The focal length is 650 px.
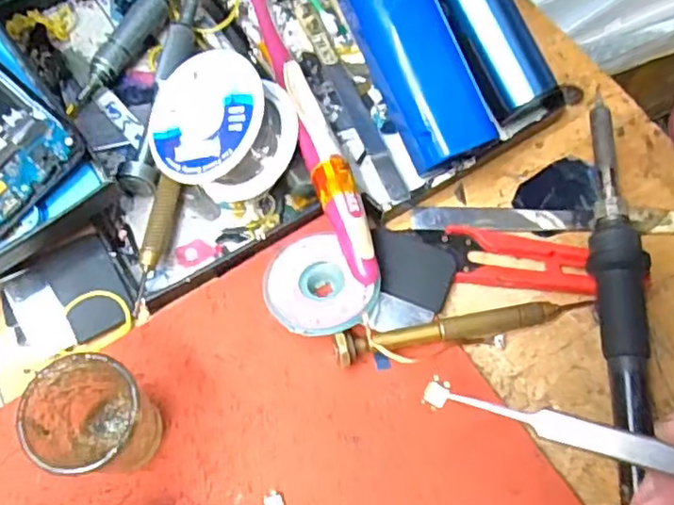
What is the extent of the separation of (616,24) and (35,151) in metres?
0.367

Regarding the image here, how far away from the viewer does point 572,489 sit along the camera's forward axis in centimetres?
24.1

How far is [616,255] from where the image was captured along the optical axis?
0.827 feet

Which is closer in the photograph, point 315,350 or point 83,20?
point 315,350

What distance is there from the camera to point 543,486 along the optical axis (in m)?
0.238

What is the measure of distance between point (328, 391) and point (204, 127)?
0.114m

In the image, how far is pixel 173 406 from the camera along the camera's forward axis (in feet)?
0.816

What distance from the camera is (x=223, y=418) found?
0.248m

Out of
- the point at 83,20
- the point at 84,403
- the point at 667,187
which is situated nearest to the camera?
the point at 84,403

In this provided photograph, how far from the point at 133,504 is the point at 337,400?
0.082 meters

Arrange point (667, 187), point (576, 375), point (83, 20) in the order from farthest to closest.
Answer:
point (83, 20) → point (667, 187) → point (576, 375)

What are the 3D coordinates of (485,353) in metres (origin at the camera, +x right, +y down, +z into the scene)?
(0.060, 0.041, 0.262)

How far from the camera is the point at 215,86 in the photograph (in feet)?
0.847

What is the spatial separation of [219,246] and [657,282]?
7.29 inches

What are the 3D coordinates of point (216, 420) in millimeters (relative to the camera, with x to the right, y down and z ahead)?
(-46, 64, 248)

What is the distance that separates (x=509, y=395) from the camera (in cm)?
25.6

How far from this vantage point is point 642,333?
0.243 meters

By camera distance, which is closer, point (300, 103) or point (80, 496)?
point (80, 496)

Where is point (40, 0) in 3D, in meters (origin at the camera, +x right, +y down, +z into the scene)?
(-0.143, -0.121, 0.314)

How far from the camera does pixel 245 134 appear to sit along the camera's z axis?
0.248 metres

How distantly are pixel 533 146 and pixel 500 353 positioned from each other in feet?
0.326

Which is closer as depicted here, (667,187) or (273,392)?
(273,392)

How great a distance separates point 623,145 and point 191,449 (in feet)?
0.749
